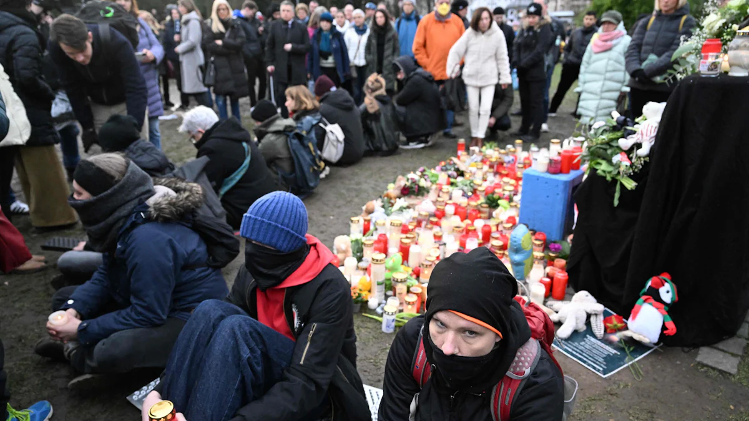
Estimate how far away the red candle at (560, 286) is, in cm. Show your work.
Endpoints: (561, 269), (557, 300)
True size ≈ 22.2 cm
Apparent size = sqrt((561 - 557)^2 + (300 - 269)^2) = 31 px
Focal length ≈ 510 px
Depth = focal length * true size / apparent size = 510 * 22.2 / 31 = 365.2 cm
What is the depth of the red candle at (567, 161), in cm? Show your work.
Endpoints: (566, 149), (566, 173)
True size ≈ 21.0 cm
Apparent size = 173 - 149 = 24 px
Depth = focal length * true size / apparent size = 510 * 21.0 / 24 = 446.2 cm
